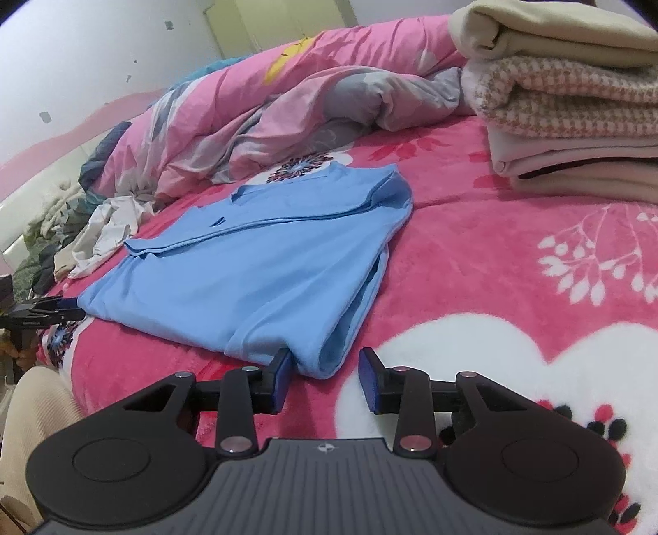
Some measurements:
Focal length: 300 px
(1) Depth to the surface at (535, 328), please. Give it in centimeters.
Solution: Maybe 14.3 cm.
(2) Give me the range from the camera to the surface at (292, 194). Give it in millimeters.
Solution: That's 418 mm.
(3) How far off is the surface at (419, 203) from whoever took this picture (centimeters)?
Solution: That's 29.2 cm.
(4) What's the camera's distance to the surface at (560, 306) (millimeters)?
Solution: Its depth is about 145 mm.
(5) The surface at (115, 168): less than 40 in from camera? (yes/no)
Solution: Yes
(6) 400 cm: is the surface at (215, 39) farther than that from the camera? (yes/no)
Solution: No
